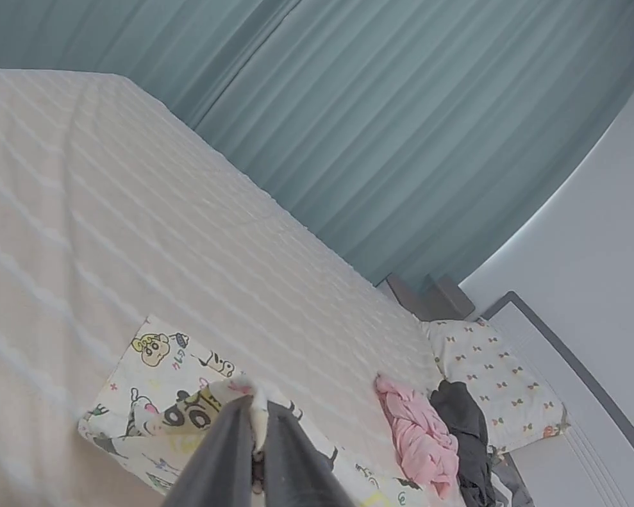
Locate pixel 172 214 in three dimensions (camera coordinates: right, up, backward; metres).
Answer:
(-0.283, 0.076, -0.608)

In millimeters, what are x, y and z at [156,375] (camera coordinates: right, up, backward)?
(-172, -138, -329)

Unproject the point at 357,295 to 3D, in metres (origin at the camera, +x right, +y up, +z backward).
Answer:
(0.144, -0.147, -1.191)

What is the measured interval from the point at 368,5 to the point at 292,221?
960mm

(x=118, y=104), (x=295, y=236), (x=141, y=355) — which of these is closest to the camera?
(x=141, y=355)

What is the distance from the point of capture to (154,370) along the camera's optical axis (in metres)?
0.331

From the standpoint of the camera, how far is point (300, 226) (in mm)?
1301

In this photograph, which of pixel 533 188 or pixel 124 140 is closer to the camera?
pixel 124 140

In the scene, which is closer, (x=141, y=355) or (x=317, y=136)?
(x=141, y=355)

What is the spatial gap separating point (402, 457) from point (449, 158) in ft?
4.496

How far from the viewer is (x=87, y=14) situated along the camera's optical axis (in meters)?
0.970

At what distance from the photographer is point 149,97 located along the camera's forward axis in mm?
1040

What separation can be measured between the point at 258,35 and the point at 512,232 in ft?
5.605

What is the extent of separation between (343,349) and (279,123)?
0.998m

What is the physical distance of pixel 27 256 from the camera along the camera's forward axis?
0.283m

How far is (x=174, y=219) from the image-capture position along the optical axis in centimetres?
60.6

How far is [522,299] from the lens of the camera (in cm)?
160.5

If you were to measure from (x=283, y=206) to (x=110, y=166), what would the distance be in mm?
1025

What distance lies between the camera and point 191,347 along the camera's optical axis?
408 millimetres

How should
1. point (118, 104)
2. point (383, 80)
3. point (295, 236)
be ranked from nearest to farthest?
1. point (118, 104)
2. point (295, 236)
3. point (383, 80)

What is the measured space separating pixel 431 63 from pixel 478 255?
3.573 ft

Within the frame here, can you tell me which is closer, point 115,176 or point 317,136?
point 115,176

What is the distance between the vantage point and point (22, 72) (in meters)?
0.496
